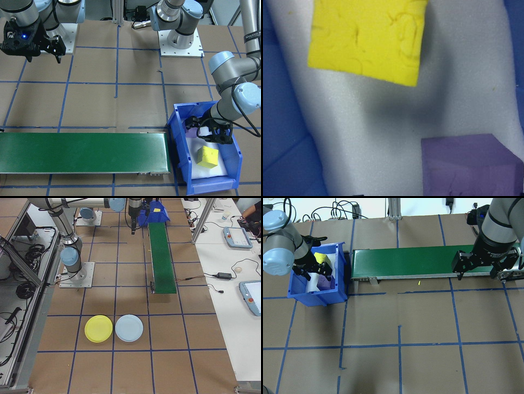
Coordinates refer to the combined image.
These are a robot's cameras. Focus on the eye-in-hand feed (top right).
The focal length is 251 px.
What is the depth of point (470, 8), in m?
0.190
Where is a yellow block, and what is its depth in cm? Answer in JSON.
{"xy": [370, 28], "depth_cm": 13.1}
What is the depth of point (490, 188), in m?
0.151
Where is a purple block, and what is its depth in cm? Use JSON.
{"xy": [471, 186], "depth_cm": 15.0}
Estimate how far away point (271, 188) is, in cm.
14.5
